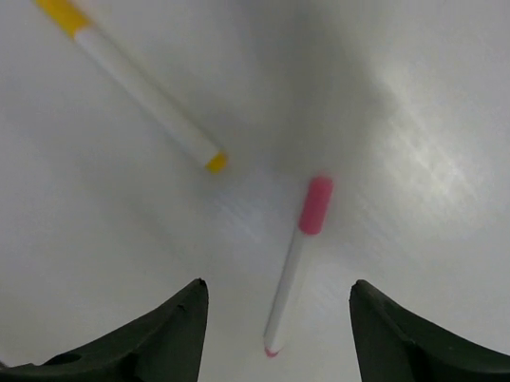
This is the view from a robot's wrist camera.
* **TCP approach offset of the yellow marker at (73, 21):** 11.1 cm
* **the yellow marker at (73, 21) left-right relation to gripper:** left
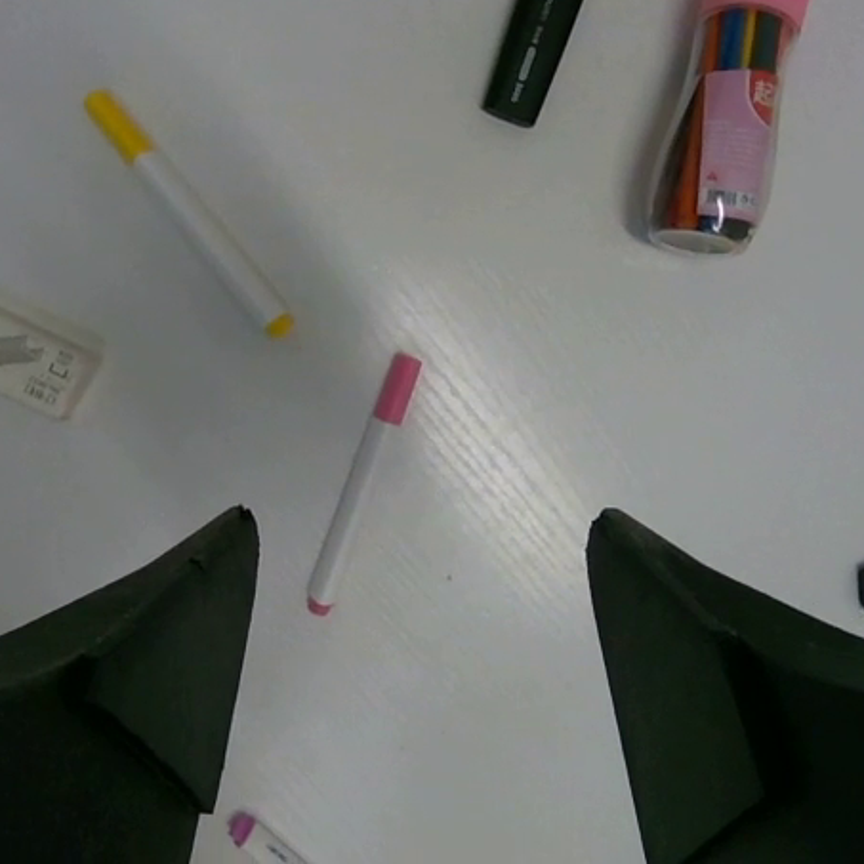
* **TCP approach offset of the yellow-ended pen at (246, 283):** 17.1 cm
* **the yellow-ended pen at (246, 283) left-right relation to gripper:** left
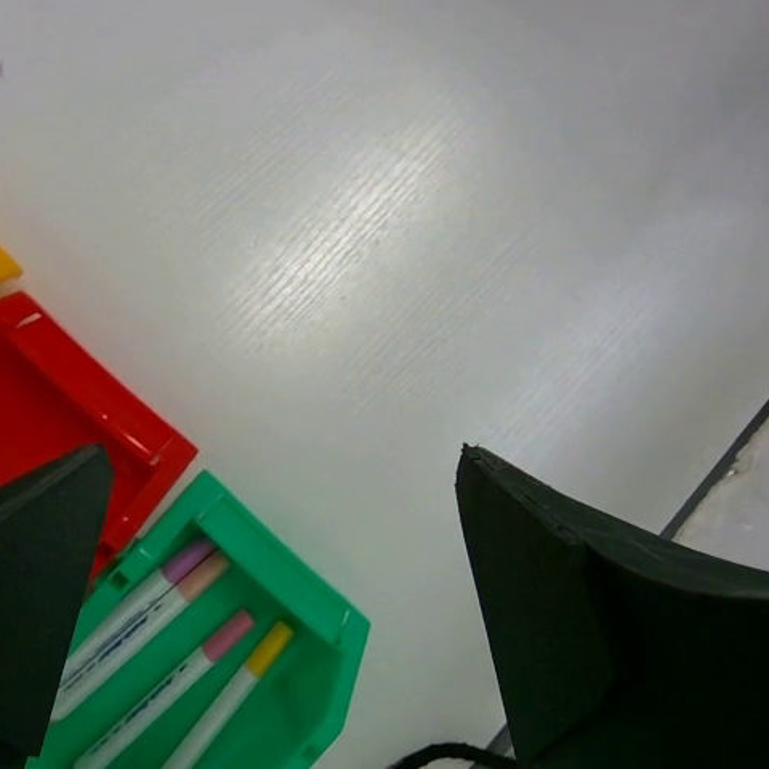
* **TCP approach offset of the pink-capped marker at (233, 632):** 3.2 cm
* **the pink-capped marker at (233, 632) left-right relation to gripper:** left
